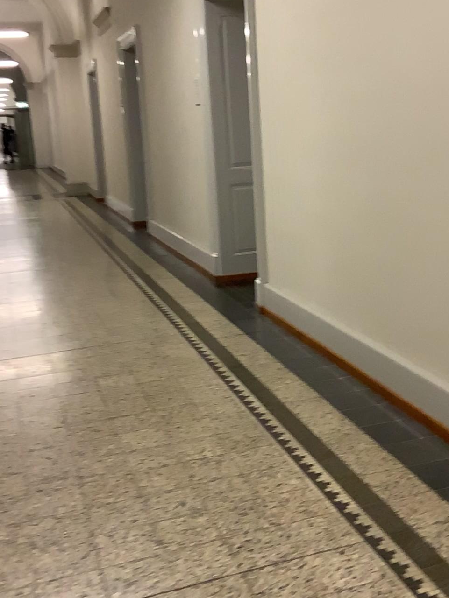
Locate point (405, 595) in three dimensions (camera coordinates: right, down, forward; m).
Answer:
(0.52, 0.85, 2.17)

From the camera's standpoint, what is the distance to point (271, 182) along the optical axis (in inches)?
190

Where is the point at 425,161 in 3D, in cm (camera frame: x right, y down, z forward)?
(85, -58, 306)

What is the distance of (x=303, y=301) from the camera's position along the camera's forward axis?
455cm

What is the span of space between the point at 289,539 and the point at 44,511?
35.8 inches

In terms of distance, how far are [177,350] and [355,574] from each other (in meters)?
2.46

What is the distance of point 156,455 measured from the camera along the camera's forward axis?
3.17 metres

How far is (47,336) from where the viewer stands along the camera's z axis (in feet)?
16.3

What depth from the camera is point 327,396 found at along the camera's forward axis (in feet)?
12.1

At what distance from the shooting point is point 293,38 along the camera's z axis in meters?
4.23

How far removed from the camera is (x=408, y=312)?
133 inches

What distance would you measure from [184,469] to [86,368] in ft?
4.88

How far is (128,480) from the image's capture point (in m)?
2.96

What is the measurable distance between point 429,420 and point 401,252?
2.48ft

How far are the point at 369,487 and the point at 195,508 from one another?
65cm

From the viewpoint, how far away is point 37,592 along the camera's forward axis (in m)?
2.32

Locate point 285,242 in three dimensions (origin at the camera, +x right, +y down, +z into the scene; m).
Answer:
(0.39, -0.36, 4.72)
